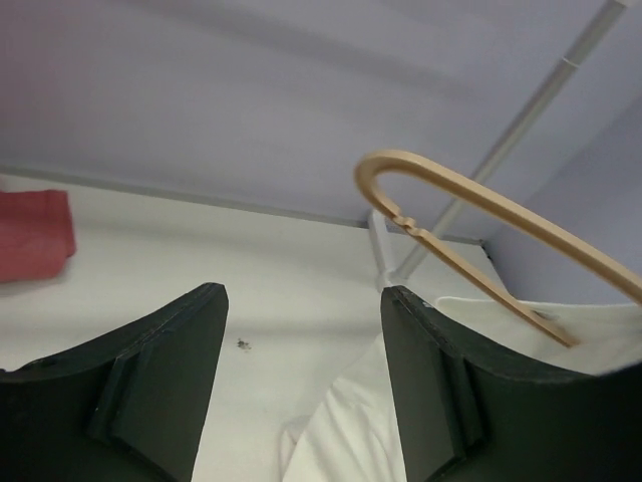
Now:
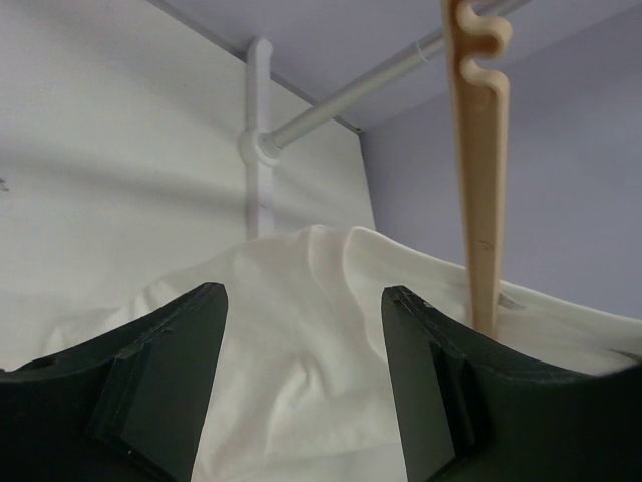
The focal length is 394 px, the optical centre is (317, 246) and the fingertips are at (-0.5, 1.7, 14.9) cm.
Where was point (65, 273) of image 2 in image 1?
[284, 393]
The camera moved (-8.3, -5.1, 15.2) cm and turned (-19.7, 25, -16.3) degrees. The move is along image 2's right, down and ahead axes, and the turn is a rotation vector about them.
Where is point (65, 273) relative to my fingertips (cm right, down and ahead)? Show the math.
Same point in image 1: (284, 393)
Lens distortion: small
Corrected for the turn = (284, 393) rotated by (19.7, -25, 16.3) degrees = (74, 220)
Parallax in y = 220 − 273 = -53 px
Pixels from centre = 220 − 246 = -26 px
Depth = (focal length × move down − pixels from centre × move ahead) / parallax = (394 × (-5.1) − (-26) × 15.2) / (-53) = (-2009.4 − (-395.2)) / (-53) = -1614.2 / (-53) = 30.5 cm
Right of the camera ≈ -19.7 cm
Down from the camera ≈ 2.1 cm
From the fingertips = (right, down, depth) − fingertips = (-19.7, 2.1, 30.5) − (-0.5, 1.7, 14.9) = (-19.2, 0.4, 15.6) cm
Would the fingertips close on that exact spot? no
